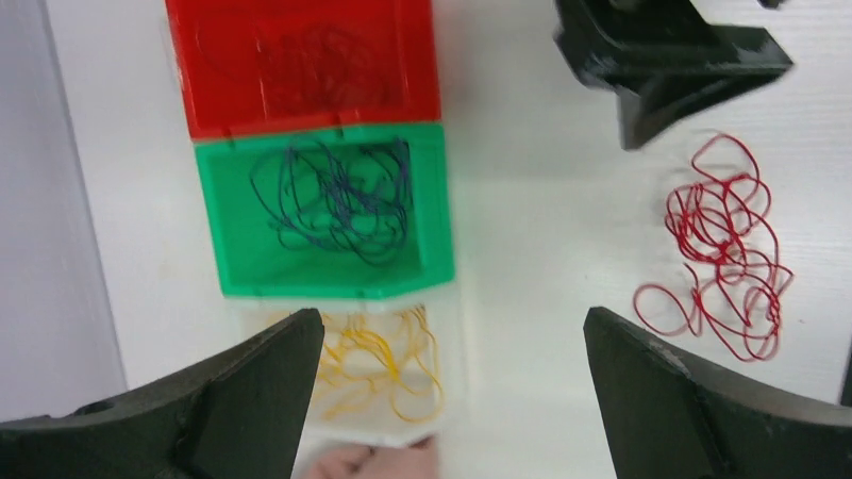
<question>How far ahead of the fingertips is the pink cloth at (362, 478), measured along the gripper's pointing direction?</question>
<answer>Approximately 31 mm.</answer>
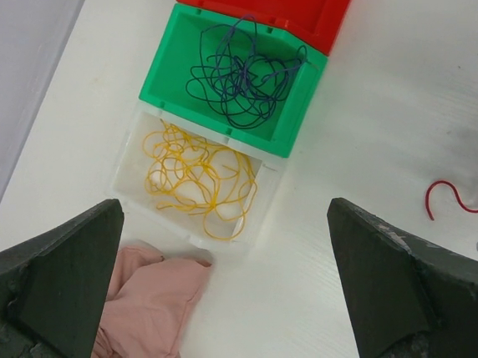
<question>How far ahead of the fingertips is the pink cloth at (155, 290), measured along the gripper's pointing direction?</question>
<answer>Approximately 71 mm.</answer>
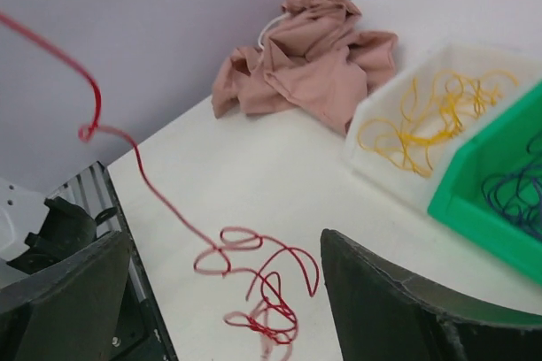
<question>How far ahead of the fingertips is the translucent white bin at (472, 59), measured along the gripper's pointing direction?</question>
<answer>Approximately 289 mm.</answer>
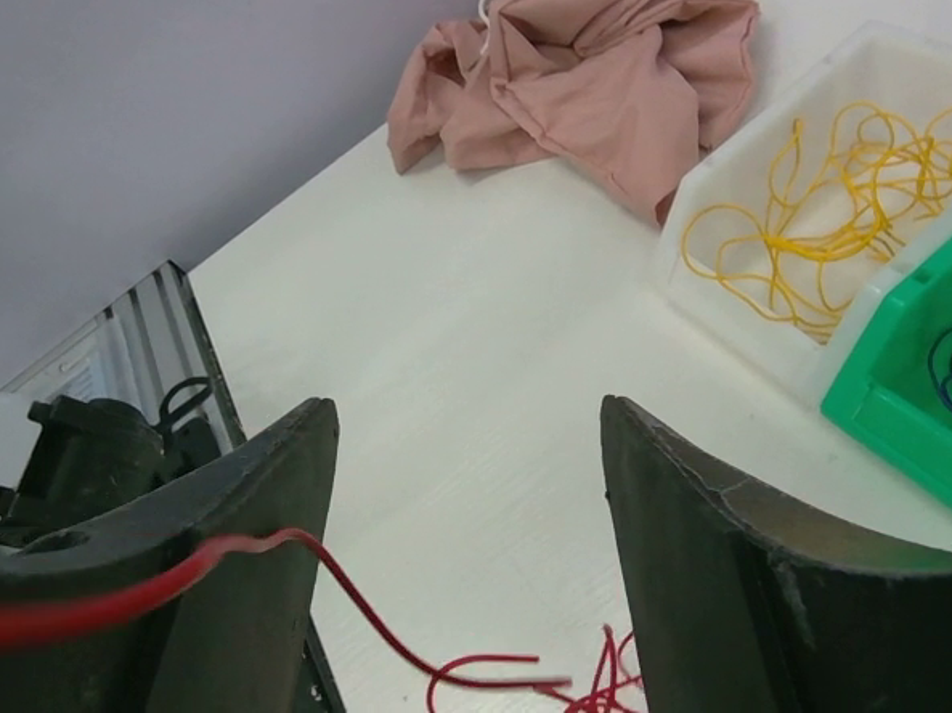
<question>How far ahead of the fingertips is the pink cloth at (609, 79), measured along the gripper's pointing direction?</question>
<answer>Approximately 376 mm.</answer>
